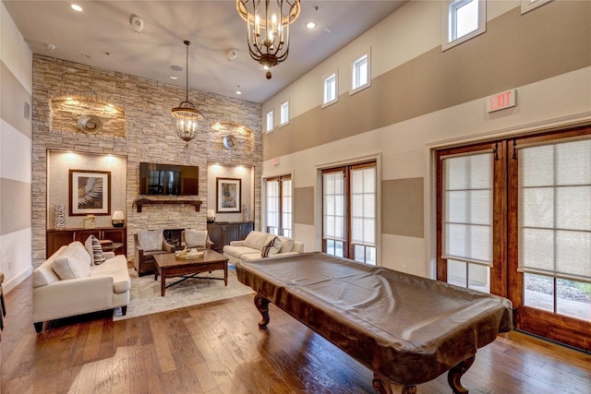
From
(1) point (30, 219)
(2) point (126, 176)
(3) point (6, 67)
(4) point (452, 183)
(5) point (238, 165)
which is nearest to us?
(4) point (452, 183)

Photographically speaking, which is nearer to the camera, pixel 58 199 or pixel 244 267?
pixel 244 267

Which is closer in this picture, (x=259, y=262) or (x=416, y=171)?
(x=259, y=262)

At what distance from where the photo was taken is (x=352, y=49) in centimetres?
530

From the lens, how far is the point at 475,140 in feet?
11.3

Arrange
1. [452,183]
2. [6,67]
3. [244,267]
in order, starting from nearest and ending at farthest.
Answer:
[244,267] → [452,183] → [6,67]

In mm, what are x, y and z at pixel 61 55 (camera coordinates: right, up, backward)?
(-5053, 3050, -5852)

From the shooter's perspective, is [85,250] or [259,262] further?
[85,250]

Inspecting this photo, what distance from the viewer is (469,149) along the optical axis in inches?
140

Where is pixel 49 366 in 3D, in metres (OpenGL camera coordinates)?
(-2.24, -1.55, -2.47)

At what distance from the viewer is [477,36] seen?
3436 mm

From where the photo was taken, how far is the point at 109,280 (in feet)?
11.3

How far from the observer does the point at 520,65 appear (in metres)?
3.06

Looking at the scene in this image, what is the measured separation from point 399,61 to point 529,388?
437 cm

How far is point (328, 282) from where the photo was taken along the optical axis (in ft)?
7.88

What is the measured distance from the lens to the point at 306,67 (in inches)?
252

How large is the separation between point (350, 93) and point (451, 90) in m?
2.01

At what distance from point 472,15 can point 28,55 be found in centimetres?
800

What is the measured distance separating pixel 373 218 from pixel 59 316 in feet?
15.4

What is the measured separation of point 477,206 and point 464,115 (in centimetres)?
119

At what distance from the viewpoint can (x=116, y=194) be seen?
6.81 meters

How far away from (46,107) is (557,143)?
344 inches

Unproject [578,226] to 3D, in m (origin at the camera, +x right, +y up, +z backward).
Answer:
(2.84, -0.30, -2.72)
